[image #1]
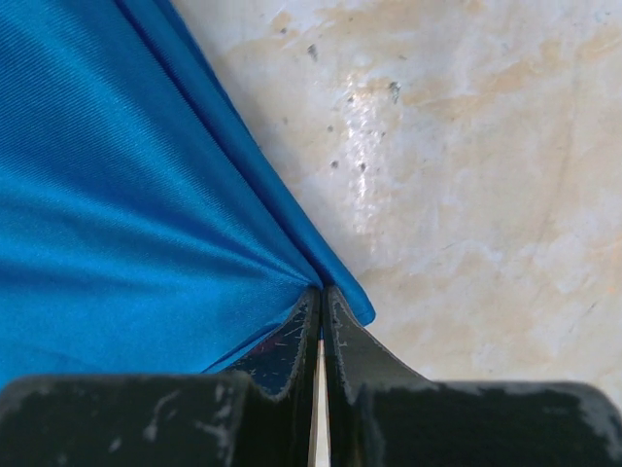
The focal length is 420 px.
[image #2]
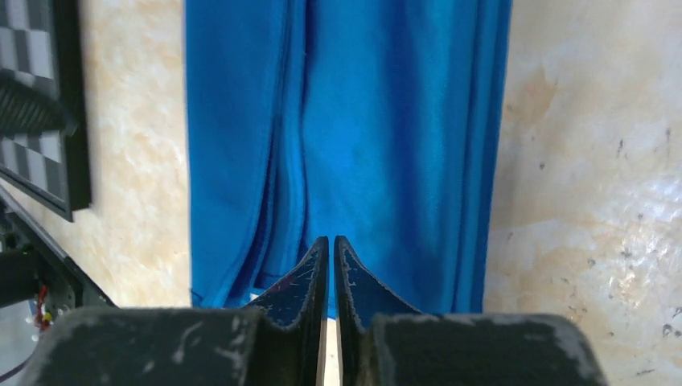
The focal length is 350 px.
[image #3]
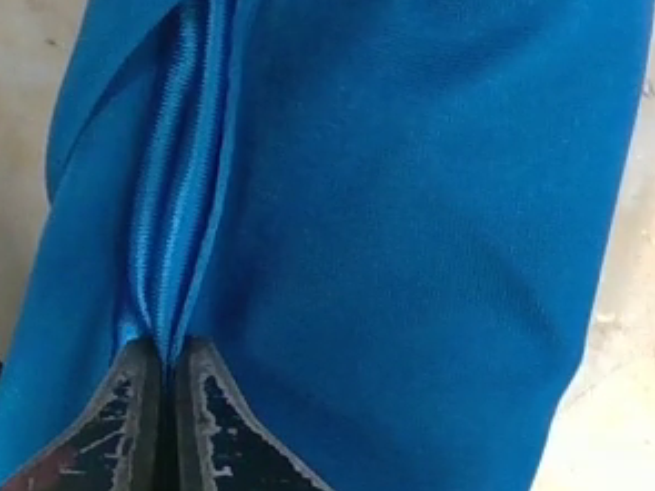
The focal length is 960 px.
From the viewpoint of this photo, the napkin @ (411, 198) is 5.6 inches away.
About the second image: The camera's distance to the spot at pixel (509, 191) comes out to 5.2 inches.
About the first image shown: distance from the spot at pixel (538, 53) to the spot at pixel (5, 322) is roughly 8.2 inches
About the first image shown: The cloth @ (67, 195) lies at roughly 5.2 inches from the camera.
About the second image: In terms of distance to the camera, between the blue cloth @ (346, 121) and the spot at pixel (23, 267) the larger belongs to the spot at pixel (23, 267).
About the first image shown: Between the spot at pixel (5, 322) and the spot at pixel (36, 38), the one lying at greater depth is the spot at pixel (5, 322).
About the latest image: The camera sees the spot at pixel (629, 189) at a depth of 6.0 inches.
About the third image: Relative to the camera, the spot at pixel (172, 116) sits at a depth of 5.4 inches.
